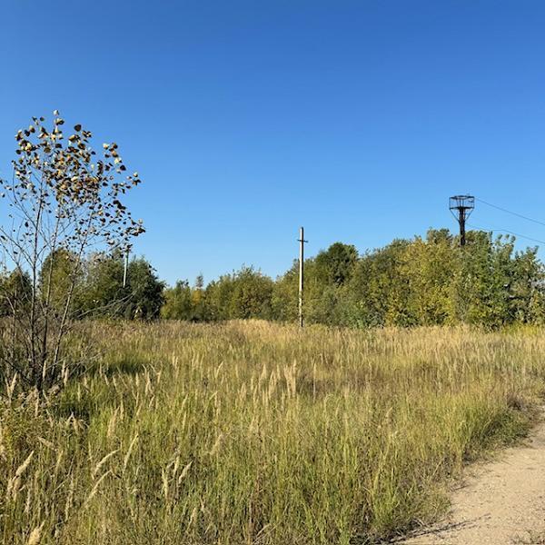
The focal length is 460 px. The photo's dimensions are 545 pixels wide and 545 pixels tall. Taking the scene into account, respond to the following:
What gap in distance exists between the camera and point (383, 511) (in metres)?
3.06

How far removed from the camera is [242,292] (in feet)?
135

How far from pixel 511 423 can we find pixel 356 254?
46103 millimetres

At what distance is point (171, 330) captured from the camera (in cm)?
1545

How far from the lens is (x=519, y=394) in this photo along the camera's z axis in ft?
22.6

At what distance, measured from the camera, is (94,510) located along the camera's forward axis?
8.42 ft

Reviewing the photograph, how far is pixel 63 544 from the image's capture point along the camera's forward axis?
7.66ft

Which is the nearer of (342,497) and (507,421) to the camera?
(342,497)

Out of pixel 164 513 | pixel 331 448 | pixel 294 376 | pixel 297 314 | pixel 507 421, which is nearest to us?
pixel 164 513

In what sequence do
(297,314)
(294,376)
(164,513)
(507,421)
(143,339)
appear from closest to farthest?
(164,513)
(294,376)
(507,421)
(143,339)
(297,314)

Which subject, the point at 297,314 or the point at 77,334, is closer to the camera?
the point at 77,334

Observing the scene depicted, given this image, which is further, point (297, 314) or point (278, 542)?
point (297, 314)

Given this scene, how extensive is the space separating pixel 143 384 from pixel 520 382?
610cm

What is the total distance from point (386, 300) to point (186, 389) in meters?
18.8

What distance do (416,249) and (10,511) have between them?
22902 mm

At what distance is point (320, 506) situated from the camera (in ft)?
10.1

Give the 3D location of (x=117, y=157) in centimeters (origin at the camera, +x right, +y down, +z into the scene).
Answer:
(-185, -137, 549)

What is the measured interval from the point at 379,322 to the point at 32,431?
20864mm

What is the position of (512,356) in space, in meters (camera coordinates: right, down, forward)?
(5.11, 1.79, 9.77)

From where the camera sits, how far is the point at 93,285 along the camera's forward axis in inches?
253

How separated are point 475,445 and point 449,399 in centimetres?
104

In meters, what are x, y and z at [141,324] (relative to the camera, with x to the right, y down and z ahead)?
(-4.69, 1.86, 16.39)

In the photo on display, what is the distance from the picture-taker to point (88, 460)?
11.3 feet
